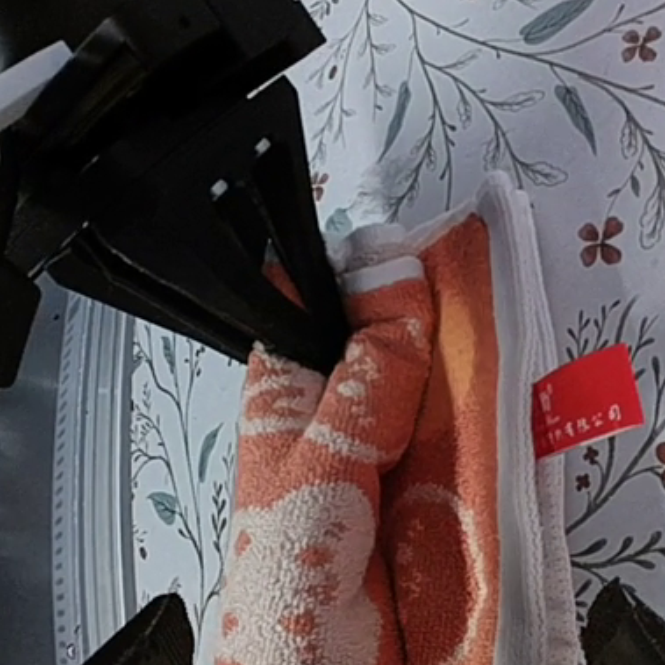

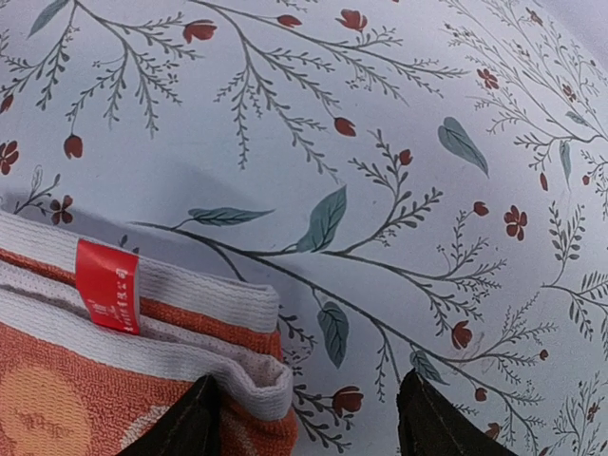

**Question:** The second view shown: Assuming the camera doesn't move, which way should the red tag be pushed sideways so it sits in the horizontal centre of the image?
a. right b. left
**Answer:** a

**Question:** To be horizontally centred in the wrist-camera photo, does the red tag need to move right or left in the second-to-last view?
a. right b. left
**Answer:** b

